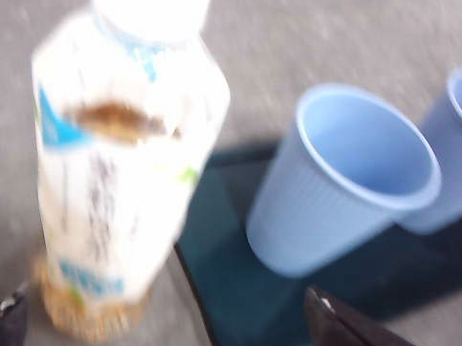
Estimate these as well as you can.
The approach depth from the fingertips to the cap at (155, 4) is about 1 centimeter.
